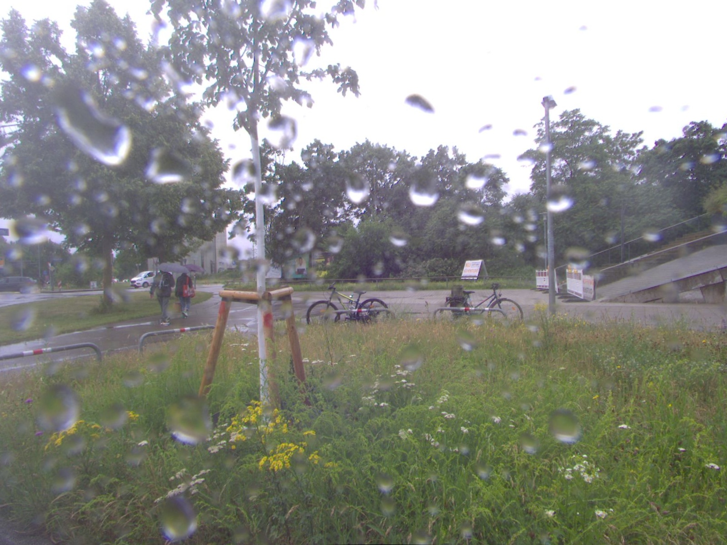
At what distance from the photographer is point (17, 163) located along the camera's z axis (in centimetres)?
1443

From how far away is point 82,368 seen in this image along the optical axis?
583 cm

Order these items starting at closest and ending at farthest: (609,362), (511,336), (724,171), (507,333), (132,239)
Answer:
(609,362), (511,336), (507,333), (132,239), (724,171)

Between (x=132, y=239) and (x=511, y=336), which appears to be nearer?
(x=511, y=336)

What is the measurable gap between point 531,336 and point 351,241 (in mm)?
36154

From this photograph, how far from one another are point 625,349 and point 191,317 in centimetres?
1303

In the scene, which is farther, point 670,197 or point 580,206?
point 580,206

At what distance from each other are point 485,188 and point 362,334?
41705 mm

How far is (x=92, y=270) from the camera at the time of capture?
6446cm

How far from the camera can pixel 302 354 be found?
6.10 metres

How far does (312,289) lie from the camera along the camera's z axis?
107ft

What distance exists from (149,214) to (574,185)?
3651cm

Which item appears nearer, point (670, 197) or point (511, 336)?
point (511, 336)

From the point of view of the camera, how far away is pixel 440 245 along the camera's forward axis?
41017 mm

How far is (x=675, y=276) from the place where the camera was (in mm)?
13966

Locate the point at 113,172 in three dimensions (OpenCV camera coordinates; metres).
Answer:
(-8.03, -3.09, 14.70)

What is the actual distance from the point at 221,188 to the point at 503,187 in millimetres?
30129

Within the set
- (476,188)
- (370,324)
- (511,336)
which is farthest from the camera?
(476,188)

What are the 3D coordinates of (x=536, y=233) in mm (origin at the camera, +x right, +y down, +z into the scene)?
(16626, -3618, 42367)

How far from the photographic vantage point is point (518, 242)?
43229 millimetres

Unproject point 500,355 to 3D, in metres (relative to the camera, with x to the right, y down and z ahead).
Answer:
(1.83, 1.06, 5.85)

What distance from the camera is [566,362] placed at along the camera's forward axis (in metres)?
5.42

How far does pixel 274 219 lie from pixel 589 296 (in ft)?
134
